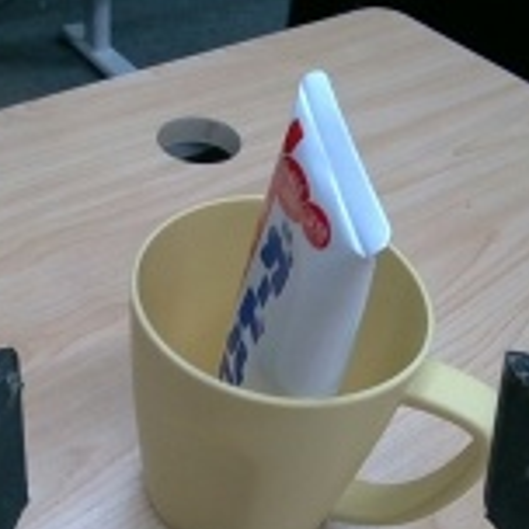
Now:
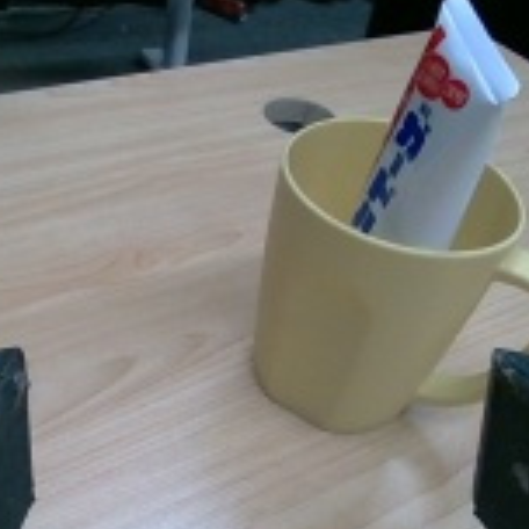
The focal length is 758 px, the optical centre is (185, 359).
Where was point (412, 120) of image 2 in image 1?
[275, 238]
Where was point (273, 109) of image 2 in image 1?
[169, 133]
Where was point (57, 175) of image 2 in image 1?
out of view
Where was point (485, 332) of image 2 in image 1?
hidden
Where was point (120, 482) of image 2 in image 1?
out of view
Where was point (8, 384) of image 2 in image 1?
on the gripper
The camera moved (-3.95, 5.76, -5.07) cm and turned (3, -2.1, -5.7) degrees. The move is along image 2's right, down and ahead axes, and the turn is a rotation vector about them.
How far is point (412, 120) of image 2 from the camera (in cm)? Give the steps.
Match in image 1: (275, 238)
Lens distortion: small
With the camera's turn undone = (275, 238) rotated by (-3, 2.1, 5.7) degrees = (312, 289)
Parallax in y = 289 - 120 = 169 px
Pixels from centre = 289 - 359 = -70 px
Depth = (focal length * move down - pixels from centre * move ahead) / parallax = (758 * 5.76 - (-70) * (-5.07)) / 169 = (4366.08 - 354.9) / 169 = 4011.18 / 169 = 23.7 cm
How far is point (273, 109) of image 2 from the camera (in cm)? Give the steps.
Match in image 1: (169, 133)
Lens distortion: small
With the camera's turn undone = (169, 133) rotated by (-3, 2.1, 5.7) degrees = (217, 176)
Parallax in y = 176 - 109 = 67 px
Pixels from centre = 176 - 359 = -183 px
Depth = (focal length * move down - pixels from centre * move ahead) / parallax = (758 * 5.76 - (-183) * (-5.07)) / 67 = (4366.08 - 927.81) / 67 = 3438.27 / 67 = 51.3 cm
